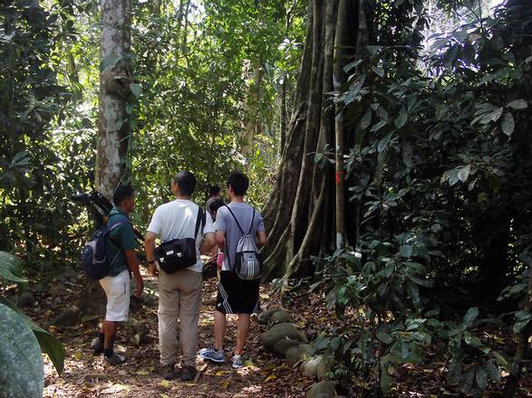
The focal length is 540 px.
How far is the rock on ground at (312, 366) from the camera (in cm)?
446.9
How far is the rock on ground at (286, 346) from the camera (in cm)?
508.8
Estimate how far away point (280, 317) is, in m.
5.863
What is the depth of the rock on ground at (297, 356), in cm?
481.6
